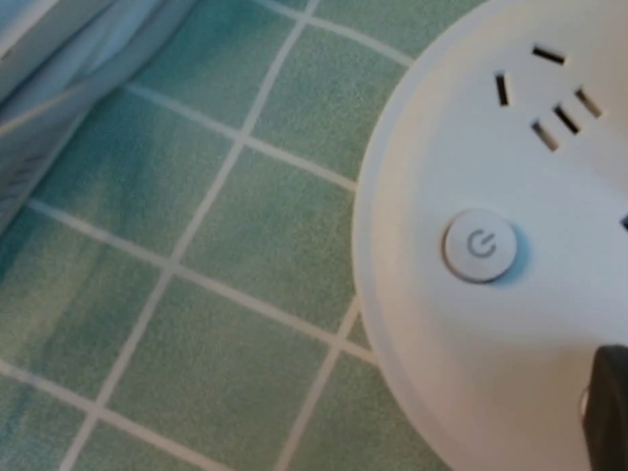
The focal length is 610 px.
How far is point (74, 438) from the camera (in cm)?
14.9
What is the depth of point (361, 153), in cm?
16.2
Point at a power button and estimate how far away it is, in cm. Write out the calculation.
Pixel: (481, 236)
Opposite edges: (480, 209), (480, 282)
Apparent span = 282 - 209 = 73 px
True span ~ 1.5 cm
Distance from the camera = focal length * true span / apparent span = 610 * 1.5 / 73 = 12.5 cm
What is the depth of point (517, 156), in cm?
13.2
